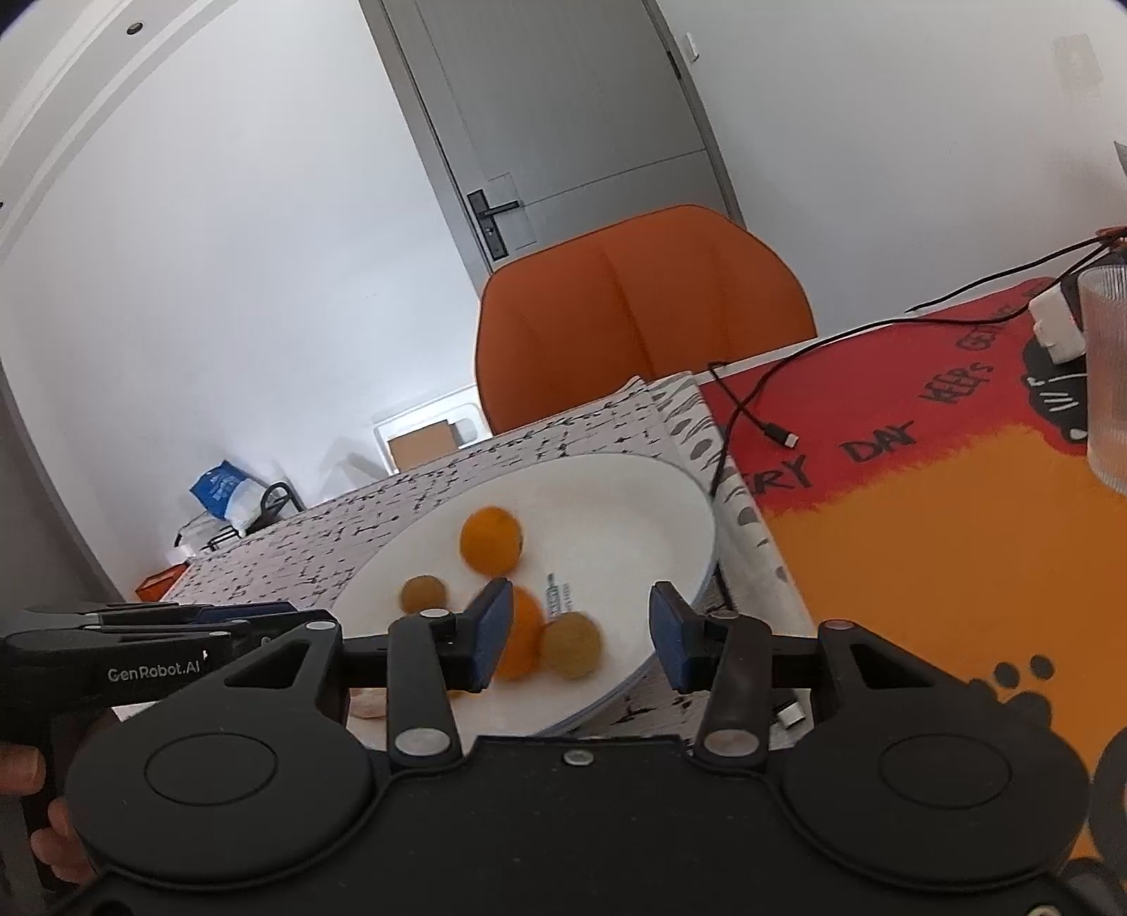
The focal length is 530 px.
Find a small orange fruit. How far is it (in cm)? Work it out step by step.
Pixel: (491, 542)
Edges: (480, 572), (503, 510)
Apparent span = √((503 − 480)² + (572 − 510)²) = 66 px
Actual span ≈ 3.8 cm
Depth = focal length × actual span ÷ apparent span = 530 × 3.8 ÷ 66 = 30.5 cm
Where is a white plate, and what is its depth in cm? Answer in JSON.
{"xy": [612, 526], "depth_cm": 28.3}
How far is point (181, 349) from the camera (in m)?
1.635
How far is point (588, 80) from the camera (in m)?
1.344
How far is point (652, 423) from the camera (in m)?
0.404
